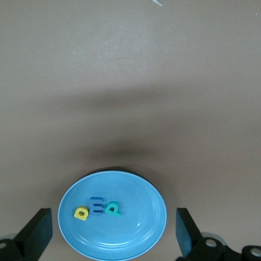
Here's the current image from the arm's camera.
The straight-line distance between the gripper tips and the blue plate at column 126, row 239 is 29.4cm.
